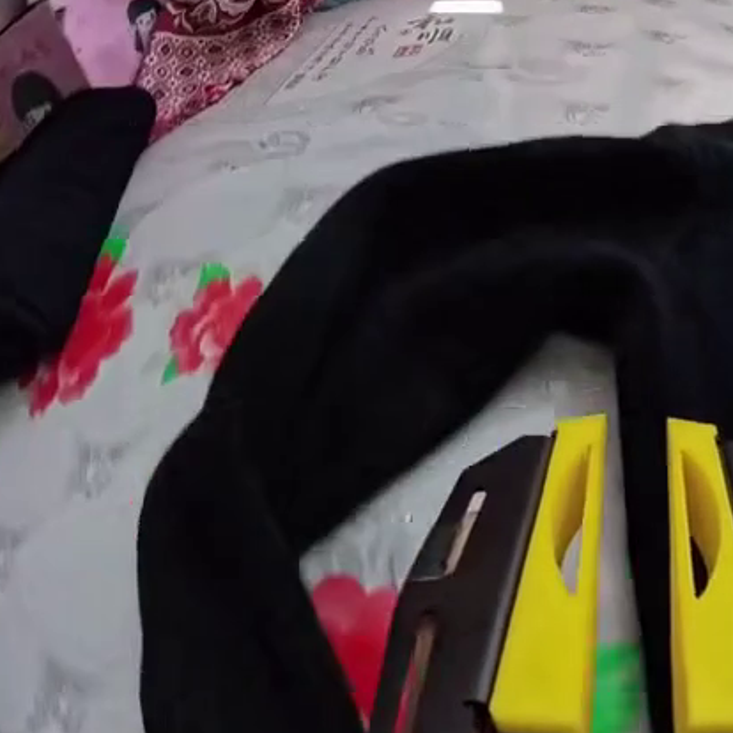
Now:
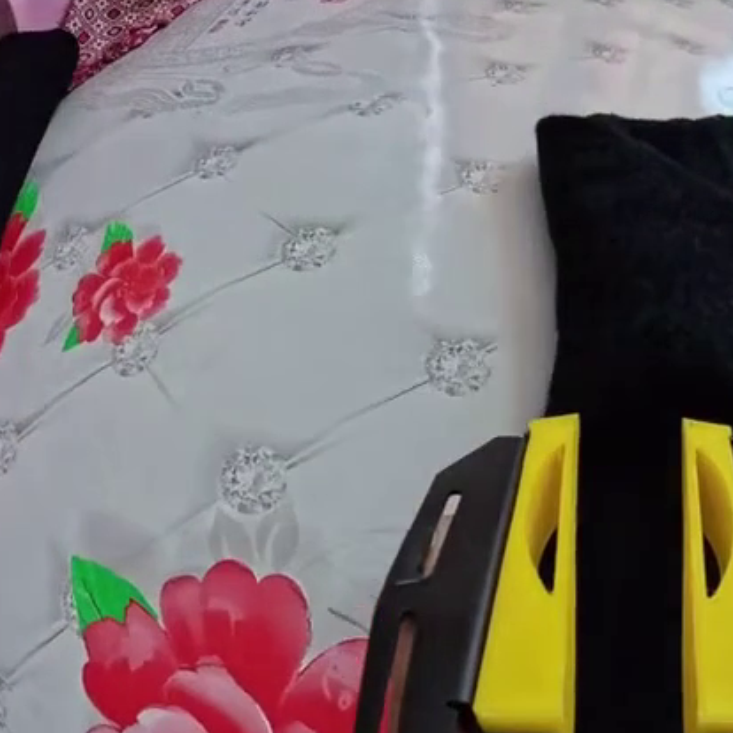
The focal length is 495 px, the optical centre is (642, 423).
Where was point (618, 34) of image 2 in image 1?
[686, 69]
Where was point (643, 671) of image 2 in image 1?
out of view
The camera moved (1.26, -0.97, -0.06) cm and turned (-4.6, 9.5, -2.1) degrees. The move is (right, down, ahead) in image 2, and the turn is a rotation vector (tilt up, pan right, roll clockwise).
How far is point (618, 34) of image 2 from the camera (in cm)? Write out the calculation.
In image 1: (686, 69)
Lens distortion: too large to triangulate
Depth ≈ 42.8 cm
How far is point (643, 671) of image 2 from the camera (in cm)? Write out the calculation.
In image 1: out of view, so can't triangulate
Depth ≈ 21.1 cm
